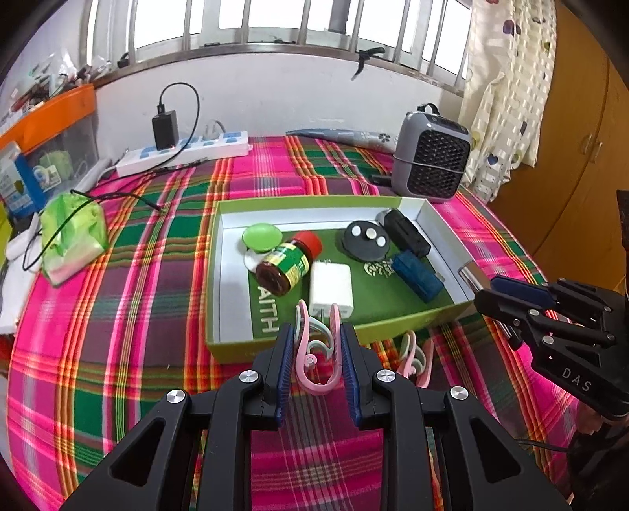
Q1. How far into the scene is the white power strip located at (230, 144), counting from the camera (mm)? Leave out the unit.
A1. 350

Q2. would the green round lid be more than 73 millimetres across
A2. no

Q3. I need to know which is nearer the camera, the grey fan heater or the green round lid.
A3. green round lid

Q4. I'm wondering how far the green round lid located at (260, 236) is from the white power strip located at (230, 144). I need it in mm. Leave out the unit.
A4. 258

